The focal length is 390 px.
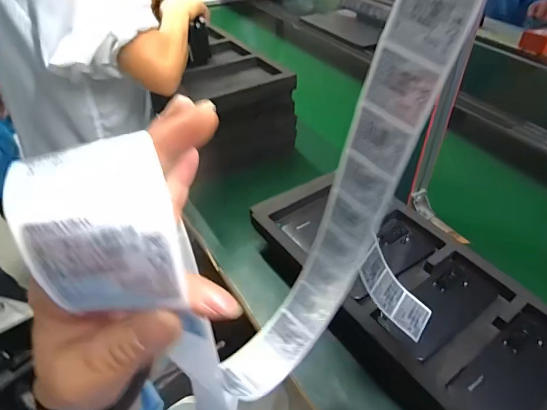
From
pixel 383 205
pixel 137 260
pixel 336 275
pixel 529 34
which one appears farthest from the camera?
pixel 529 34

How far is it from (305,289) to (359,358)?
0.687 ft

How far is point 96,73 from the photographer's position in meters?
0.572

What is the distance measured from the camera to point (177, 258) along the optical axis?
0.429ft

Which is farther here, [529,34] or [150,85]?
[529,34]

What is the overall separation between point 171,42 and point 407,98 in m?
0.466

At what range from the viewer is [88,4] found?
538 mm

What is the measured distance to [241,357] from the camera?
1.195 feet

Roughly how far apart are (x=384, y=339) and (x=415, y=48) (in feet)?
1.215

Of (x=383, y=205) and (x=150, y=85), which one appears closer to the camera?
(x=383, y=205)

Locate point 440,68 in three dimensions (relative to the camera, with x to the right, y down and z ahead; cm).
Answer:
(8.8, -7.1, 20.0)

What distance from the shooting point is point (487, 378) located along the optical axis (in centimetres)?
44.4

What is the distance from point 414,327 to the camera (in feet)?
1.374

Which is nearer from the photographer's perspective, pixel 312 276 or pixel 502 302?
pixel 312 276

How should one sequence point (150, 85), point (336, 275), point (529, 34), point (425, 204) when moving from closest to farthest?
point (336, 275)
point (150, 85)
point (425, 204)
point (529, 34)

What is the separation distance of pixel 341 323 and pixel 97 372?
42.0 centimetres

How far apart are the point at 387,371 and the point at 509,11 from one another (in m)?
1.840

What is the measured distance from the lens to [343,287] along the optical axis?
0.335 m

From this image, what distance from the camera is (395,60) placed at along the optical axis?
0.714 feet

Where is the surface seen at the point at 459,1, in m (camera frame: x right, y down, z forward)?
(0.090, -0.097, 0.183)

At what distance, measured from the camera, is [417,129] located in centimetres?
22.1

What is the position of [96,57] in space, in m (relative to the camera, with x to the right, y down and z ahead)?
(-0.236, -0.199, 0.550)

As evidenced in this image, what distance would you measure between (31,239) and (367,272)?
0.344m
